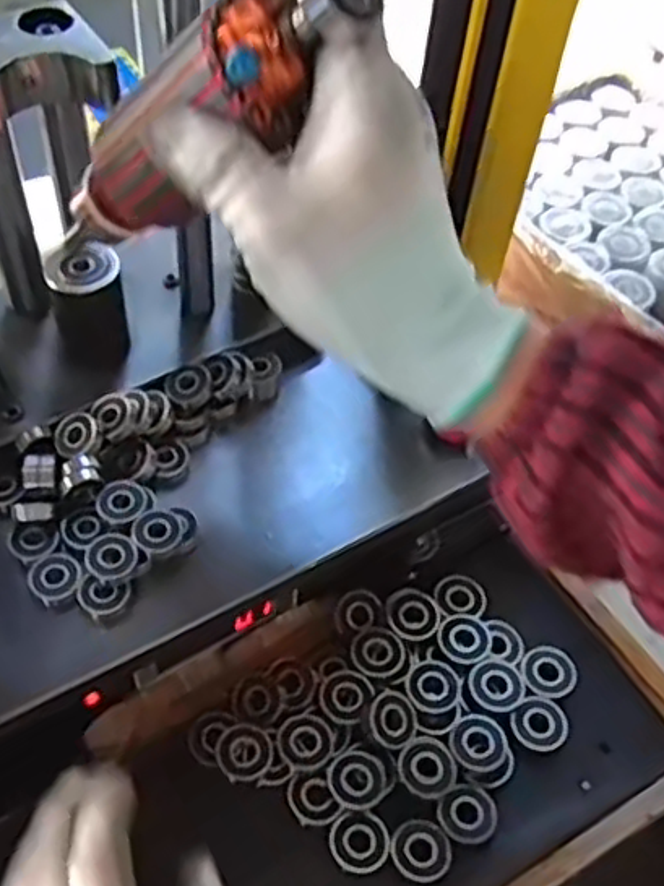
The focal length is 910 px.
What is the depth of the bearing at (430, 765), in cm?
49.2
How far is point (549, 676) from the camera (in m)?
0.53
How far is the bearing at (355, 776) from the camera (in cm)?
48.8
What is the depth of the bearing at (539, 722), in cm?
51.4
